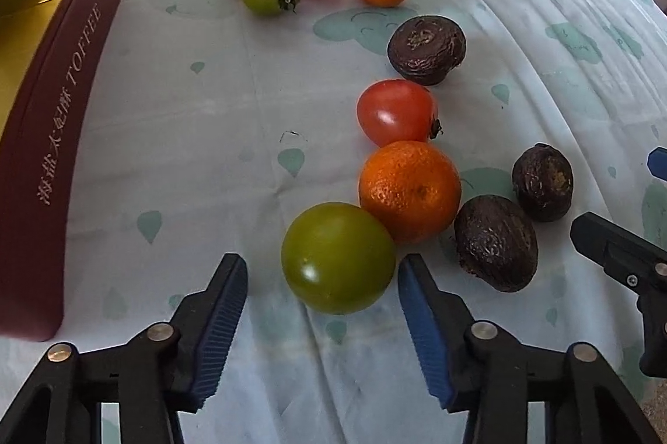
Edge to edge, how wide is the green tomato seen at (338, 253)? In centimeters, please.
Looks like 3.6 cm.
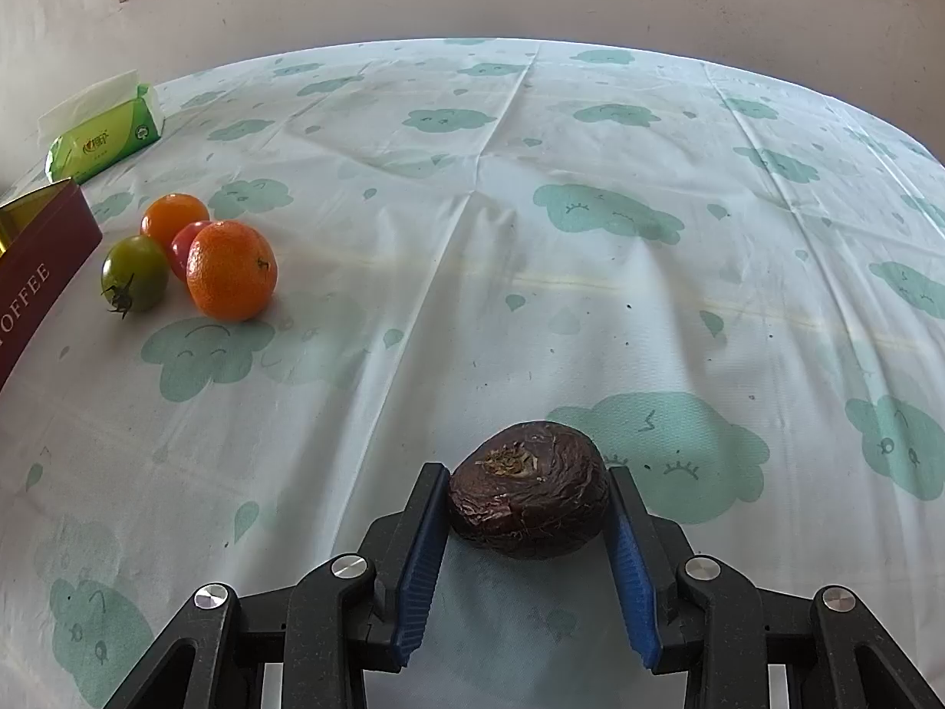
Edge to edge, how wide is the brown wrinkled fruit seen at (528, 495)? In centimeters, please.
Looks like 3.6 cm.
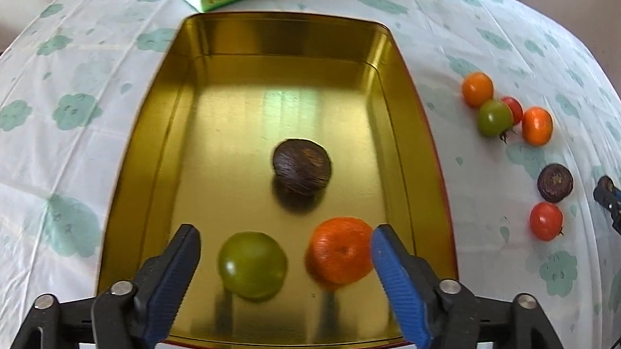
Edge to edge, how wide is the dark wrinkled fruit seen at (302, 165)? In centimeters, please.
Looks like 3.7 cm.
